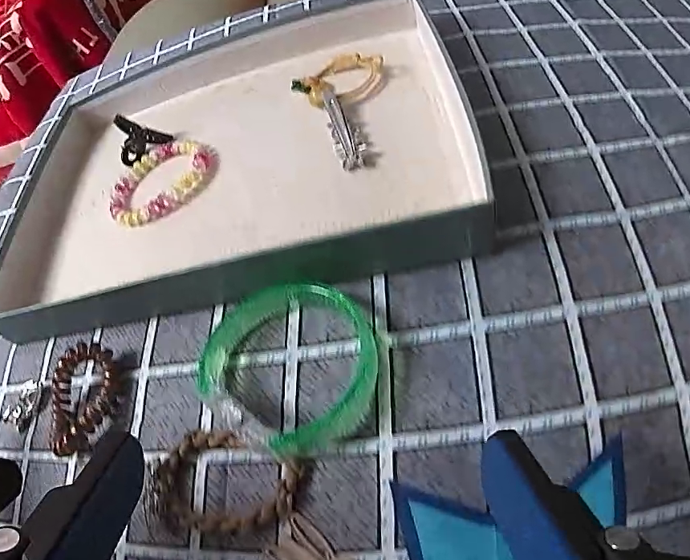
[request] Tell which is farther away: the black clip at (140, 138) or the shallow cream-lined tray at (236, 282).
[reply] The black clip.
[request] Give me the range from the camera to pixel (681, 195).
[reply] ~197 mm.
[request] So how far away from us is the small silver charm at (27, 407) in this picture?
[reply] ~231 mm.
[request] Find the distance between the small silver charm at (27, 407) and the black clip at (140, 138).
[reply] ~190 mm.
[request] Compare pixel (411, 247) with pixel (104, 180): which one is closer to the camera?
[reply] Pixel (411, 247).
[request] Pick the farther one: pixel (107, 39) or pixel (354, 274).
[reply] Pixel (107, 39).
